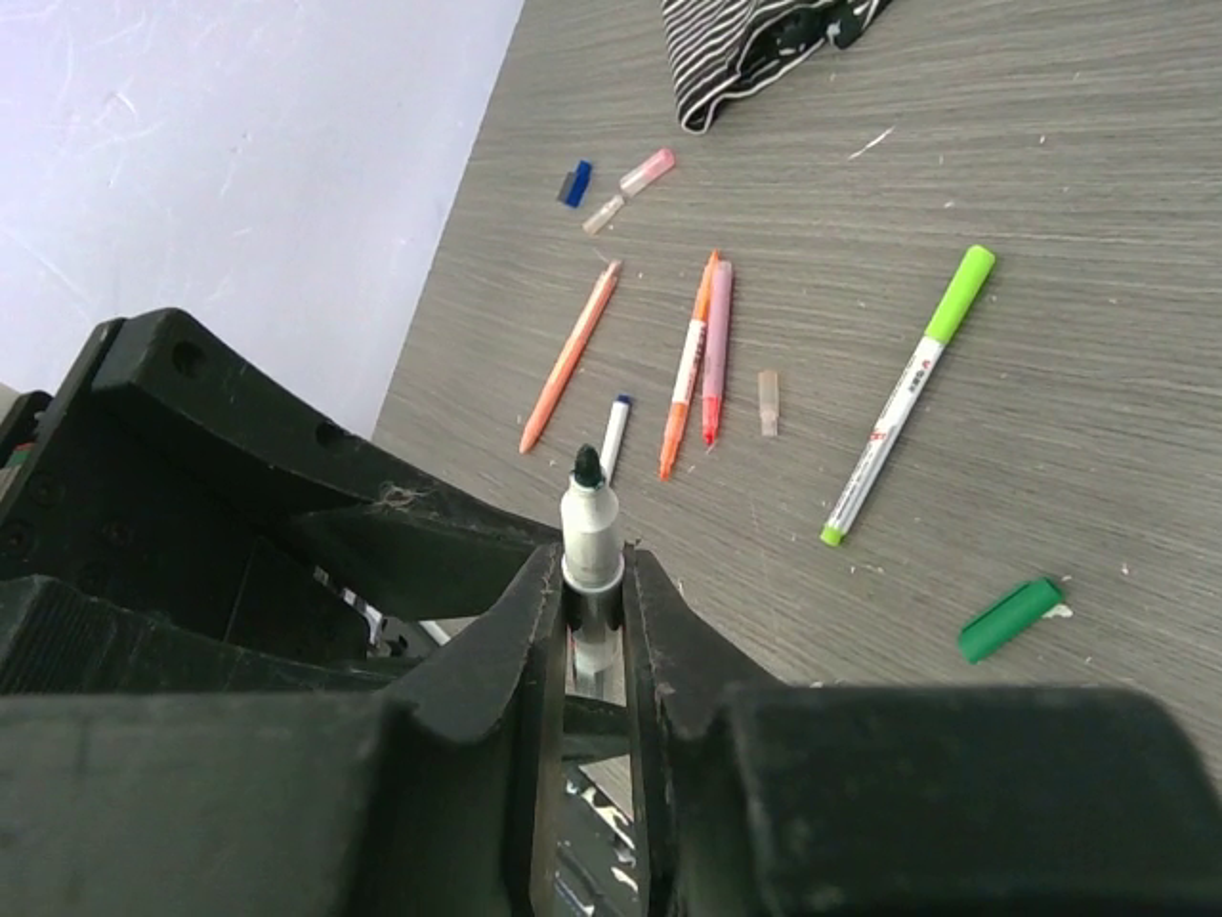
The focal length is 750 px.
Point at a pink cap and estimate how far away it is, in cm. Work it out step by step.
Position in the image: (659, 163)
Edge pixels: (623, 190), (672, 154)
Span in pixels = sqrt((672 - 623)^2 + (190 - 154)^2) = 61 px
Real span: about 3.9 cm
Depth = focal length * real span / span in pixels = 750 * 3.9 / 61 = 48.0 cm
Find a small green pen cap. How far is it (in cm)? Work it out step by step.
Position in the image: (1037, 597)
Edge pixels: (962, 651), (1054, 584)
Span in pixels = sqrt((1054 - 962)^2 + (651 - 584)^2) = 114 px
Real span: about 4.1 cm
Depth = focal length * real span / span in pixels = 750 * 4.1 / 114 = 27.0 cm
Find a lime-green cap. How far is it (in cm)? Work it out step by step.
Position in the image: (969, 277)
Edge pixels: (937, 338), (985, 249)
Span in pixels = sqrt((985 - 937)^2 + (338 - 249)^2) = 101 px
Real span: about 4.0 cm
Depth = focal length * real span / span in pixels = 750 * 4.0 / 101 = 29.7 cm
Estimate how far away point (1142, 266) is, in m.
0.278
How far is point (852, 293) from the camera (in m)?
0.366
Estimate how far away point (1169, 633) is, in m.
0.250
